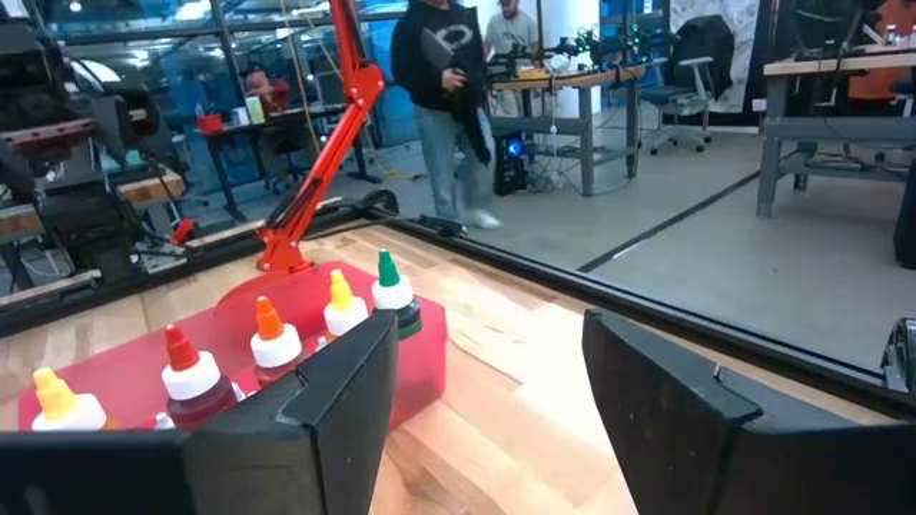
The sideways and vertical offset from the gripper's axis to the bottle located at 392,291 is 5.4 cm left and 7.7 cm down.
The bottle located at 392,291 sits 21.5 cm from the gripper's fingertips.
